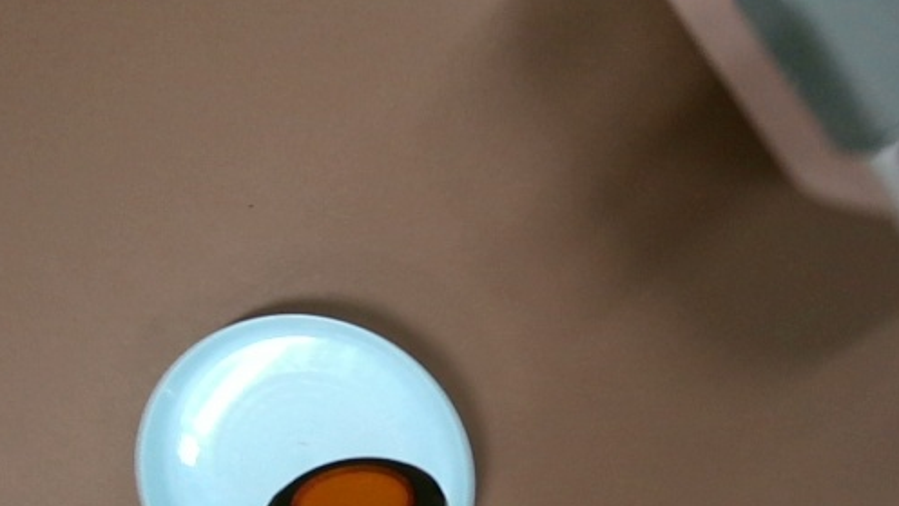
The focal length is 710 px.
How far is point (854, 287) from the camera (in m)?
0.363
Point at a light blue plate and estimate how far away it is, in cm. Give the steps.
Position in the image: (278, 396)
Edge pixels: (137, 469), (457, 418)
Span in the image = sqrt((457 - 137)**2 + (469 - 418)**2) = 324 px
Physical span ~ 18.0 cm
Distance from the camera = focal length * physical span / span in the image = 710 * 18.0 / 324 = 39.4 cm
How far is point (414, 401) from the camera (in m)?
0.379
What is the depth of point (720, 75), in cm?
34.4
